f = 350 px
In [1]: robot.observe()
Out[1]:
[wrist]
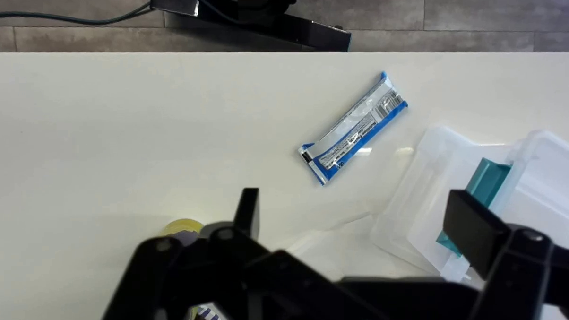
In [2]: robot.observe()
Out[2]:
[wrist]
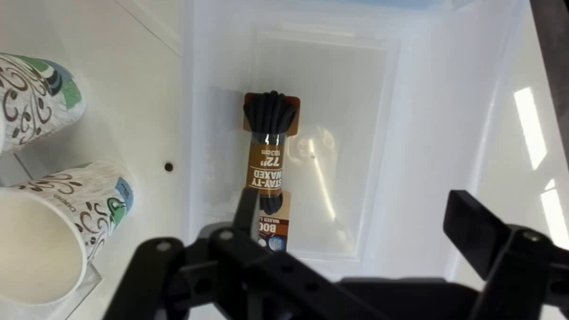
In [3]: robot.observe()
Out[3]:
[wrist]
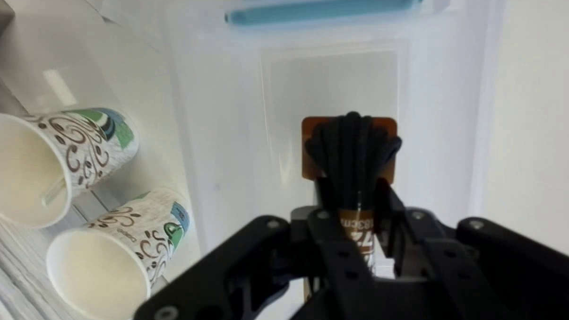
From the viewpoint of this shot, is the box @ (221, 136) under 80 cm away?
yes

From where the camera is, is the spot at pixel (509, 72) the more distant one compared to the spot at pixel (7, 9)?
no

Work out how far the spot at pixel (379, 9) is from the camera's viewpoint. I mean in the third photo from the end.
approx. 122.2 cm

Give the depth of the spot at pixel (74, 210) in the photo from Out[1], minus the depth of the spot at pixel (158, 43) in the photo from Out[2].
6.9 cm

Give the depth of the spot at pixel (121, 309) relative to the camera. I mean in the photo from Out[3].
approx. 29.5 cm

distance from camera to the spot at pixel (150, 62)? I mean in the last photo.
approx. 33.0 cm

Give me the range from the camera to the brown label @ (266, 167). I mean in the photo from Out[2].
approx. 28.6 cm

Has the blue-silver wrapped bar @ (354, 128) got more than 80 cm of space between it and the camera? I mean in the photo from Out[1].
no

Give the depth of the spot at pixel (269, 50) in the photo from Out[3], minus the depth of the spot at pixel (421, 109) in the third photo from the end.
-9.9 cm

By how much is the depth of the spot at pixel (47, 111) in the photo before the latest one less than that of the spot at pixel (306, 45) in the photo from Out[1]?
86.5 cm

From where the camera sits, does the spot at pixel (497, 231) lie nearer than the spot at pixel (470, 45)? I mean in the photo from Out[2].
yes

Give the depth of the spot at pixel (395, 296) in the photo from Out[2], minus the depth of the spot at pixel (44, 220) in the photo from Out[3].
-17.8 cm

